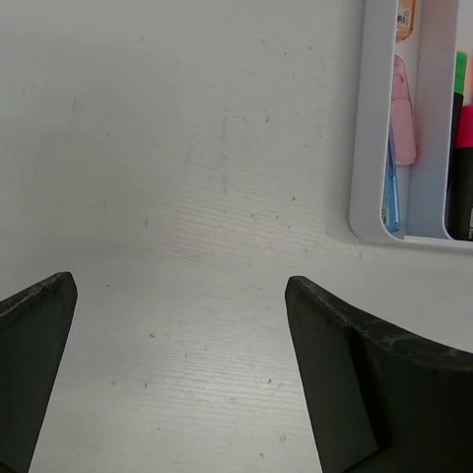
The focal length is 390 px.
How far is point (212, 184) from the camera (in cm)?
28.5
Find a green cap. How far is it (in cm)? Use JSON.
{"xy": [461, 56], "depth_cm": 29.0}
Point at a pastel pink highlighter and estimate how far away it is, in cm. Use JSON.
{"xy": [402, 122], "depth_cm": 28.9}
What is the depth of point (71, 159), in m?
0.27
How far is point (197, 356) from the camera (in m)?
0.28
